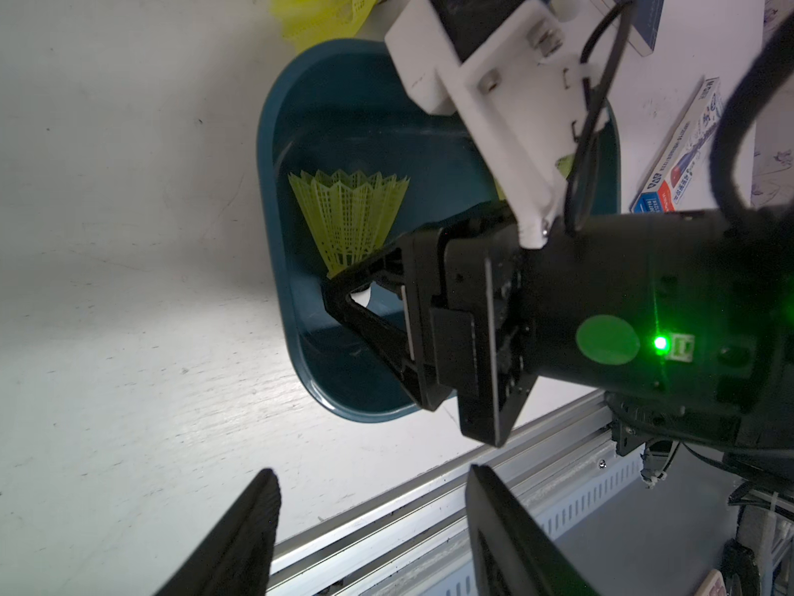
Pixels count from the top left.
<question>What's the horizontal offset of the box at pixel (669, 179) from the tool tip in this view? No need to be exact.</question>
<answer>Right: 31 cm.</answer>
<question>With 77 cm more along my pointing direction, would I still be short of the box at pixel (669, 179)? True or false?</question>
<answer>False.</answer>
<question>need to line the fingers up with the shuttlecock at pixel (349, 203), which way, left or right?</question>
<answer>Left.</answer>
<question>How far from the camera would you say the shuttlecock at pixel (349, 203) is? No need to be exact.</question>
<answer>About 17 cm.</answer>
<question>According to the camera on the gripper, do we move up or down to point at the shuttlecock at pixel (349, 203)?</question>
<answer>Up.</answer>
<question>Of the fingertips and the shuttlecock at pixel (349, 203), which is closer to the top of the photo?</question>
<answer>The shuttlecock at pixel (349, 203).</answer>
